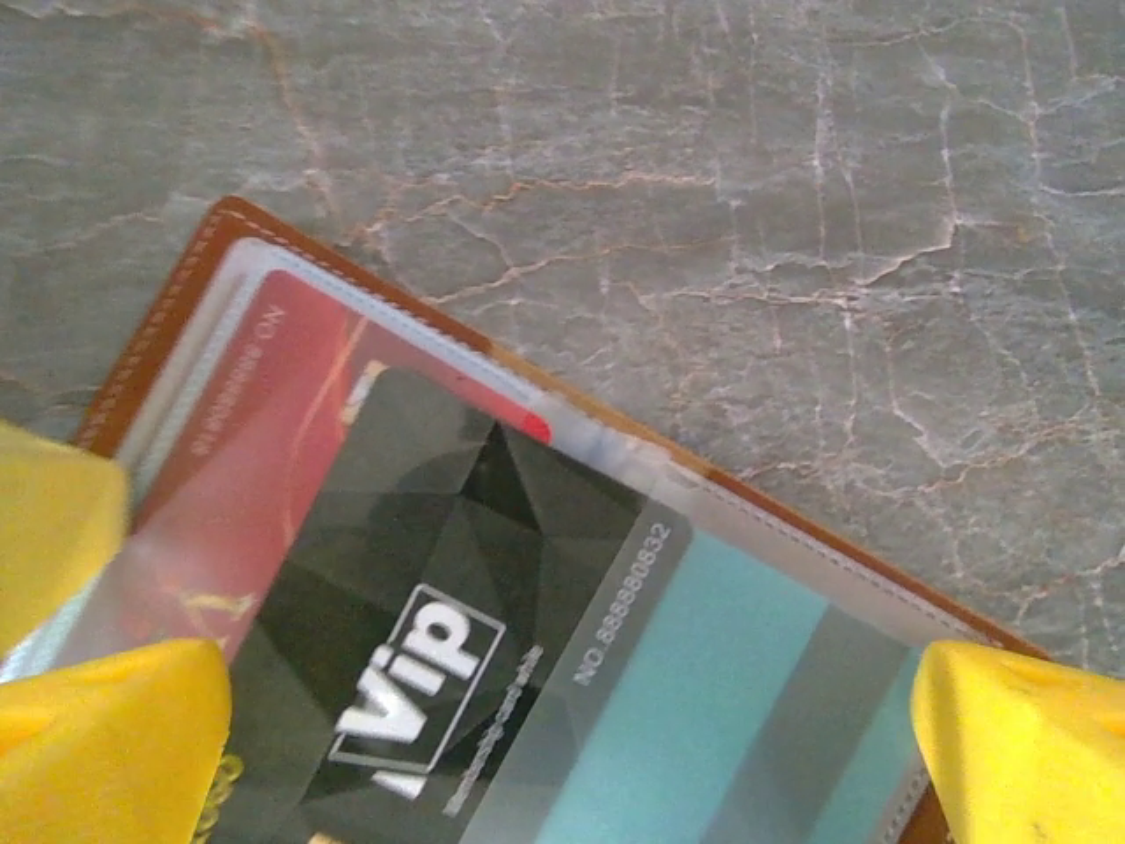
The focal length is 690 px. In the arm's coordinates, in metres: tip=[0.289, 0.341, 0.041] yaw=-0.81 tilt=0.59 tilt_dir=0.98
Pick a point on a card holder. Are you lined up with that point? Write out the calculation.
Card holder: pixel (294, 412)
Going straight down, the gripper lands at: (582, 657)
Offset right in the picture ≈ -0.044 m
Offset up in the picture ≈ 0.038 m
Picture right, in the arm's axes = (cos(yaw), sin(yaw)) = (cos(-0.81), sin(-0.81)) = (0.689, -0.724)
Picture up, in the arm's axes = (-sin(yaw), cos(yaw)) = (0.724, 0.689)
Move = offset right · picture right + offset up · picture up = -0.044 · (0.689, -0.724) + 0.038 · (0.724, 0.689) = (-0.003, 0.058) m
Goal = tip + move = (0.289, 0.341) + (-0.003, 0.058) = (0.286, 0.399) m
Distance to move = √((-0.003)² + 0.058²) = 0.058 m
Lined up (within 0.02 m)? 0.058 ≥ 0.02, so no
